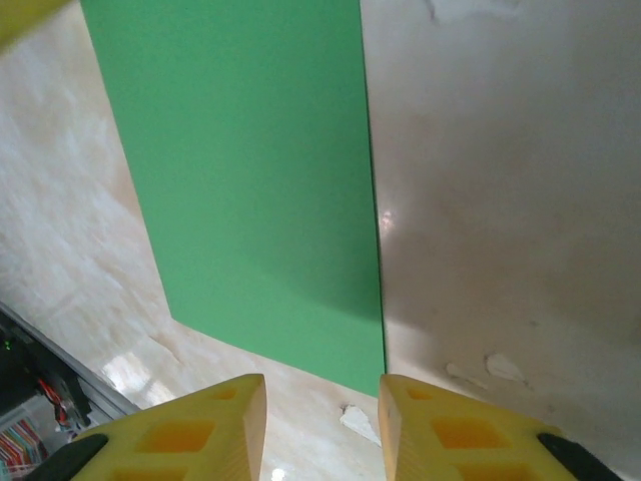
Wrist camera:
Which one's nearer, point (39, 424) or point (409, 392)? Answer: Point (409, 392).
From point (460, 322), how far is point (229, 425)? Answer: Approx. 5.3 centimeters.
Checking: how far is point (460, 322) from my camera right now? Answer: Approx. 8.8 centimeters.
Depth-wise, which is further back, point (130, 338) or point (229, 425)? Answer: Point (130, 338).
Is point (285, 178) less than 13 centimeters away from where the picture was taken? Write 1 for yes and 0 for no. Answer: 1
From the camera, how far is point (385, 184)? Answer: Approx. 8.4 centimeters.
